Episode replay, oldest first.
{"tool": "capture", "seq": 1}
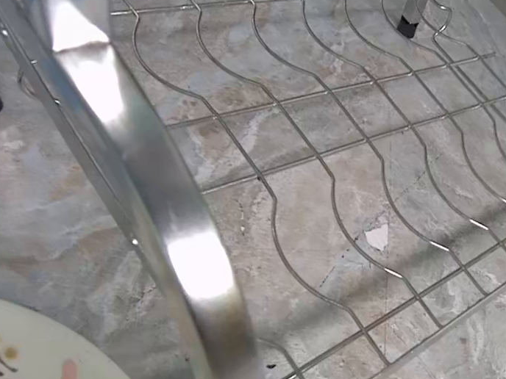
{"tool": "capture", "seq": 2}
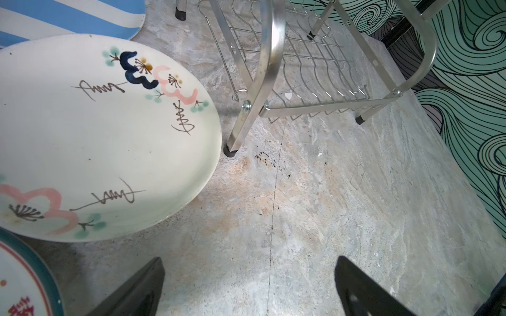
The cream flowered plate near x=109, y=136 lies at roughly 17 centimeters from the camera.
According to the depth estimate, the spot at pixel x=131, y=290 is 7 centimeters from the camera.
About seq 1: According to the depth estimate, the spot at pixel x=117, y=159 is 11 centimeters from the camera.
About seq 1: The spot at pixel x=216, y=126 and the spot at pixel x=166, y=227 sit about 24 centimeters from each other.
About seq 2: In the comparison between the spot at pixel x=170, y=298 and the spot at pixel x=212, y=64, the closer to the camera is the spot at pixel x=170, y=298.
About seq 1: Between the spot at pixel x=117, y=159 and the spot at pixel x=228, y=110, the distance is 25 centimeters.
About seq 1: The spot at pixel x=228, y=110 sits 35 centimeters from the camera.
